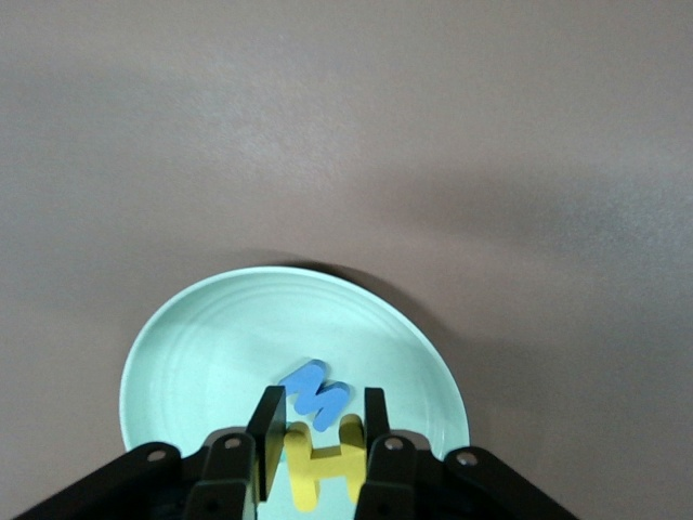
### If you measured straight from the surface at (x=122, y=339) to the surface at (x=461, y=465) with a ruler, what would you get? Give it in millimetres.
About 235 millimetres, straight-line.

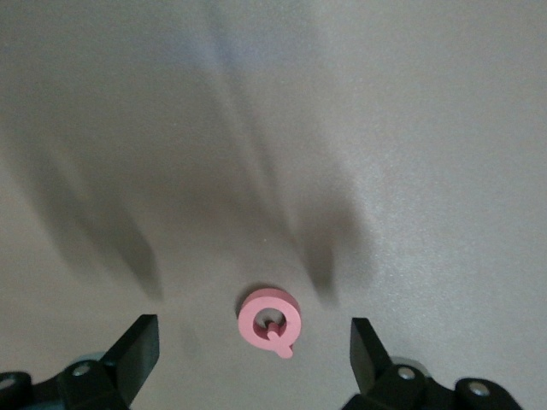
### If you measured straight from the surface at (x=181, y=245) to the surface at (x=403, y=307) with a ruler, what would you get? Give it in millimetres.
About 118 millimetres, straight-line.

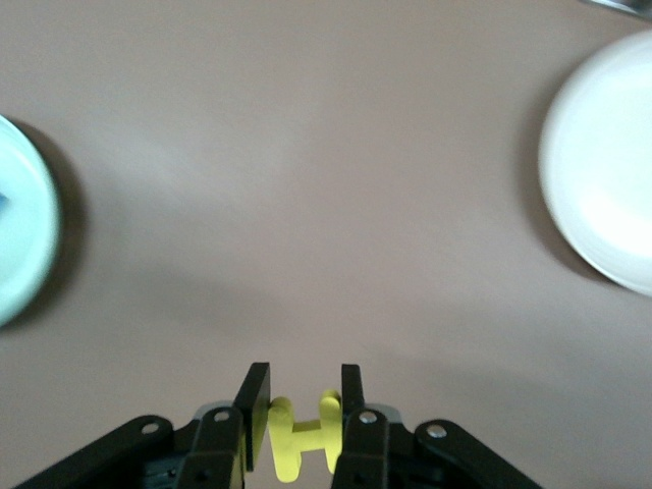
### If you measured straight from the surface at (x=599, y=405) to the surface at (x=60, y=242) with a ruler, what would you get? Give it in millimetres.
About 476 millimetres, straight-line.

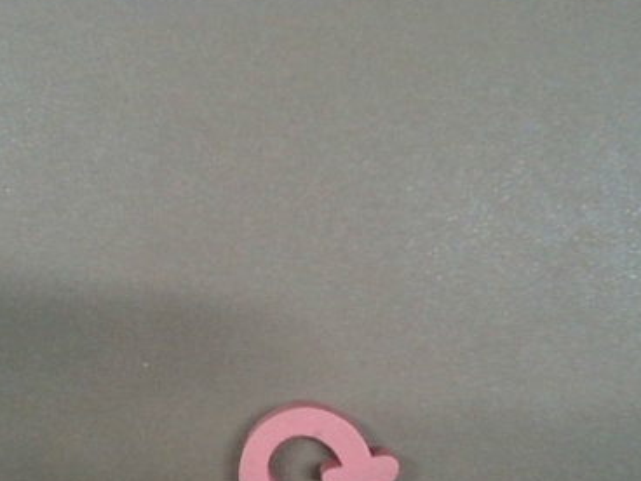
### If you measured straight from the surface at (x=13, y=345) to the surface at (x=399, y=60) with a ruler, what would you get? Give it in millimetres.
About 120 millimetres, straight-line.

